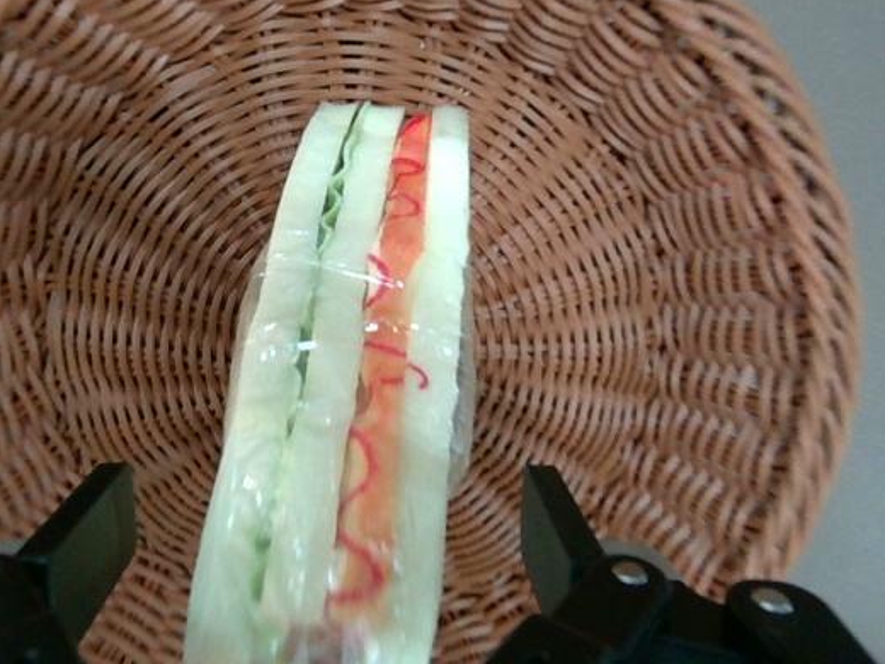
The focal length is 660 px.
Compute the lateral displacement of the sandwich near (351, 390) from the center of the fingertips. Use a full sentence. The left/right gap between the gripper fingers and the sandwich near (351, 390) measures 0.5cm right.
up or down in the cam view to aim at the sandwich near (351, 390)
Use a full sentence. In my own camera frame, to point at the sandwich near (351, 390) I have to go up.
